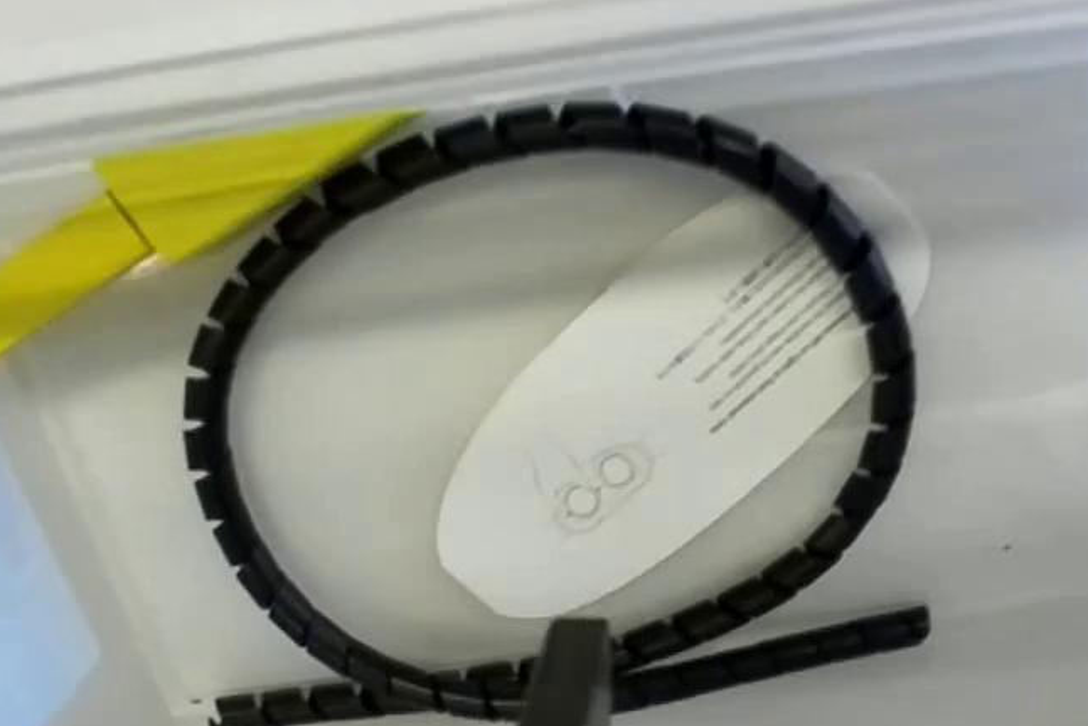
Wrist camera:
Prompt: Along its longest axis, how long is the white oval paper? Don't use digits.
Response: Thirteen centimetres.

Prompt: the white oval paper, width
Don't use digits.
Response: Six centimetres.

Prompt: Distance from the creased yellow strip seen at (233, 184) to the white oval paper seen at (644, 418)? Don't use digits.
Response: Eleven centimetres.

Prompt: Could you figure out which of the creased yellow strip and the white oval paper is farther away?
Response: The white oval paper.

